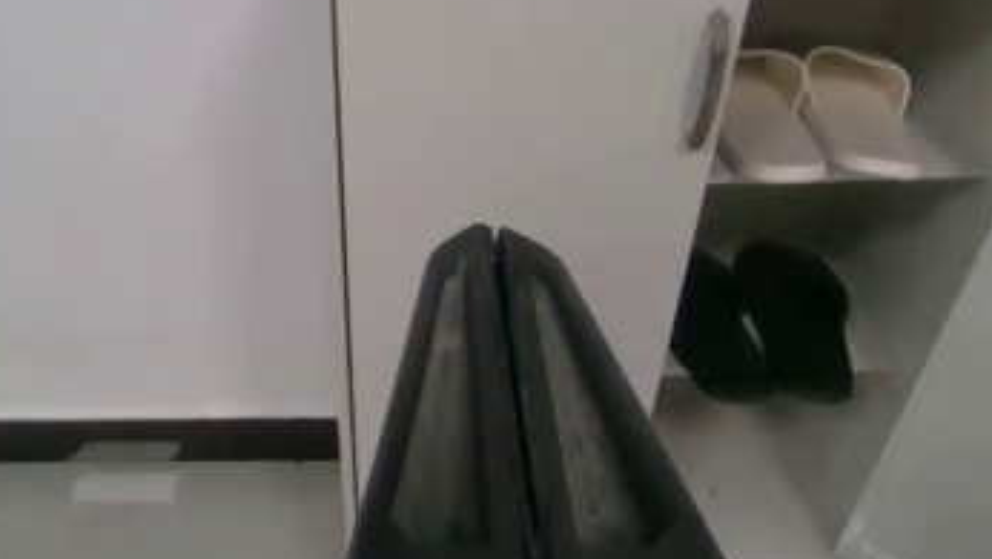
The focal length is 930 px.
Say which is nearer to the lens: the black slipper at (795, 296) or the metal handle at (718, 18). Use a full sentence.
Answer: For the black slipper at (795, 296) versus the metal handle at (718, 18), closer to the camera is the metal handle.
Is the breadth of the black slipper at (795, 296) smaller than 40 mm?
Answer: No.
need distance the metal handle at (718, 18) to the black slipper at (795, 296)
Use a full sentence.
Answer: The direct distance between the metal handle at (718, 18) and the black slipper at (795, 296) works out to 40.9 cm.
